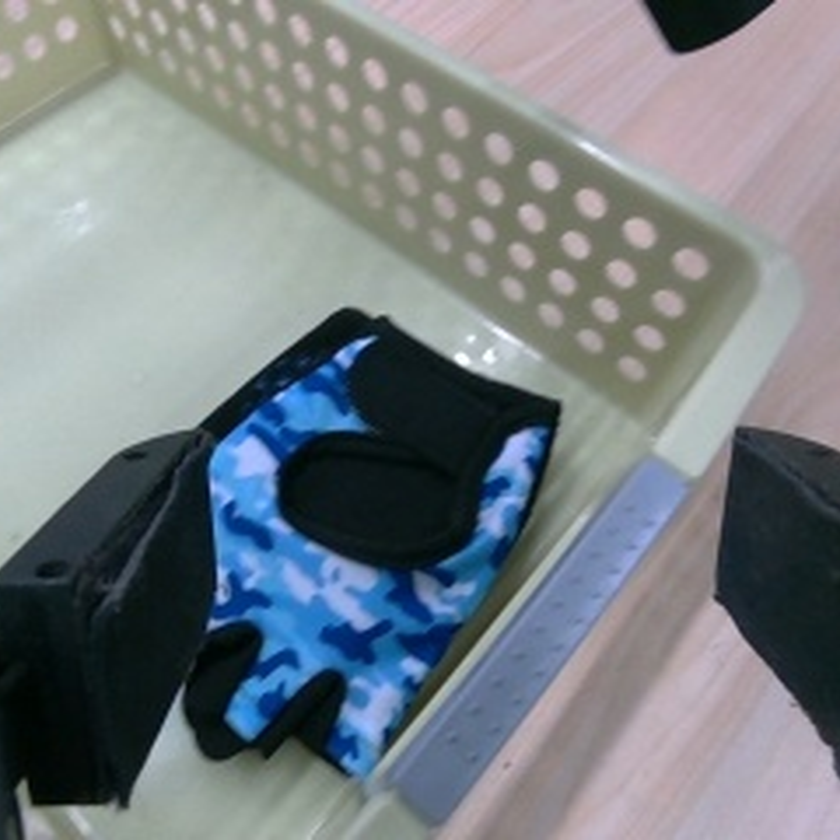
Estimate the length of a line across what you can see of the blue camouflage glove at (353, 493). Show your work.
Real span ≈ 12.1 cm
Opposite edges: (224, 758), (426, 346)
Span in pixels = √((426 - 224)² + (758 - 346)²) = 459 px
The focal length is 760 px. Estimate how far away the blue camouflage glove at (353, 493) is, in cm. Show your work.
Distance from the camera = focal length × real span / span in pixels = 760 × 12.1 / 459 = 20.0 cm
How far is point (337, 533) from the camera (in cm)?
19.6
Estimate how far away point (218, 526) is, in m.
0.203
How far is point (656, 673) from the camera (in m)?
0.209
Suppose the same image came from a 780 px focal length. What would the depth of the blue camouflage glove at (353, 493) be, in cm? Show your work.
Distance from the camera = focal length × real span / span in pixels = 780 × 12.1 / 459 = 20.6 cm
